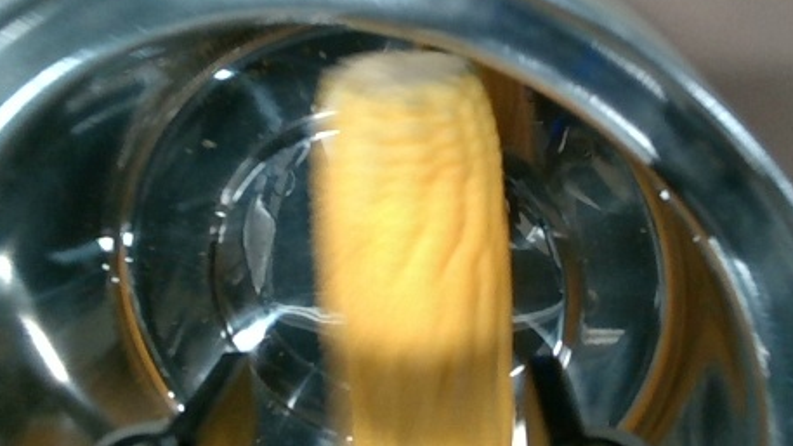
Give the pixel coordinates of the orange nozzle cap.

The camera can't see the orange nozzle cap from here.

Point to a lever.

No lever in view, so I can't say.

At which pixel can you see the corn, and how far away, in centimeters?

(x=412, y=287), 16.0 cm

